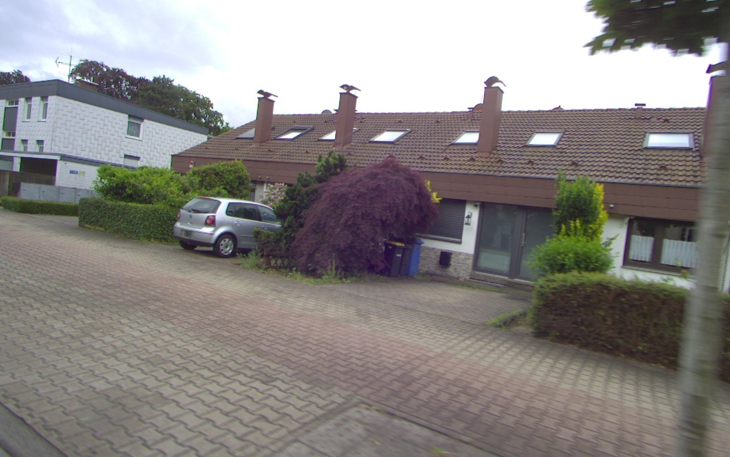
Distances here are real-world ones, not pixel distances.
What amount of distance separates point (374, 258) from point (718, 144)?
9340mm

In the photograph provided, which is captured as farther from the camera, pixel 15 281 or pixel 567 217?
pixel 567 217

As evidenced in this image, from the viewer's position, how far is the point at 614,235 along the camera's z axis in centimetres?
1088

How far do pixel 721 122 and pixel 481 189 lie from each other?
1099cm

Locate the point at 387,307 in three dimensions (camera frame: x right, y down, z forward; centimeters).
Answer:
(38, 128, 726)

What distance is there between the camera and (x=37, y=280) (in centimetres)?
647

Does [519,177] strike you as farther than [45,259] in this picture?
Yes

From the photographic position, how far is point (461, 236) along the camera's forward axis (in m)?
13.1

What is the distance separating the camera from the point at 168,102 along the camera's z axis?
199 ft

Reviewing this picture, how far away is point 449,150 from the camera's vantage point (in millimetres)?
15063

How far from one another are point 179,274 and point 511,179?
8.73m

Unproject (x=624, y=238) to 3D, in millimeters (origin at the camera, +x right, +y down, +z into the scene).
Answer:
(6541, 232, 10756)

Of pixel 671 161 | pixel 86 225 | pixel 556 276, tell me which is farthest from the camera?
pixel 86 225

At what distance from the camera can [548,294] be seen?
20.3ft

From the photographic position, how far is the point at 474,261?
12891 mm

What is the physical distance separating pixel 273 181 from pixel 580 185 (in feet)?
36.3

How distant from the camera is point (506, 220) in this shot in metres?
12.5

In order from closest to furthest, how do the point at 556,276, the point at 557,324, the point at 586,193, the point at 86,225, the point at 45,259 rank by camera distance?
1. the point at 557,324
2. the point at 556,276
3. the point at 45,259
4. the point at 586,193
5. the point at 86,225

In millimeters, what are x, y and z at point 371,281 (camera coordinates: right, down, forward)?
(161, 1199, 10226)

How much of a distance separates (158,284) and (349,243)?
3.80 m

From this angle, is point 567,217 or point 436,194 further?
point 436,194

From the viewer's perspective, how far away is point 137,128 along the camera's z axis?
107 feet

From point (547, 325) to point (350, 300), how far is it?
319 cm
